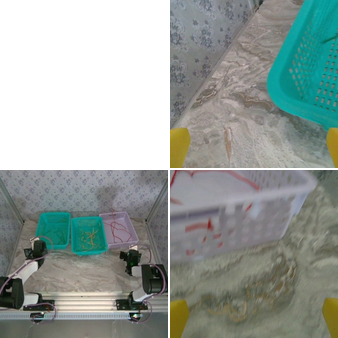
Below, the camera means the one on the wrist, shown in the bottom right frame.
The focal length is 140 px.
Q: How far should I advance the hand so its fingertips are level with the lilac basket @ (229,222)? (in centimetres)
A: 5.1 centimetres.
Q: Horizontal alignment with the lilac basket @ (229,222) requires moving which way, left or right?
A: Left.
